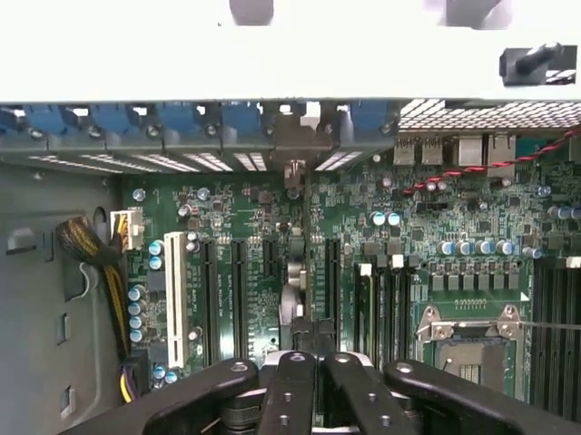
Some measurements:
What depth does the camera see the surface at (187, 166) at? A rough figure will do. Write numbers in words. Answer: Eighteen centimetres
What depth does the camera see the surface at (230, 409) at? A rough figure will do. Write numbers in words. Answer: Nine centimetres
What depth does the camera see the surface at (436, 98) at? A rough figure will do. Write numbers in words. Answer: Nine centimetres
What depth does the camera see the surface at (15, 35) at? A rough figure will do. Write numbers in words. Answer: Eight centimetres
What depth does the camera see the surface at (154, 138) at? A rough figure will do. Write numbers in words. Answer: Twelve centimetres
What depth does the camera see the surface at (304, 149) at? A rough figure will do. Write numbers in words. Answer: Thirteen centimetres
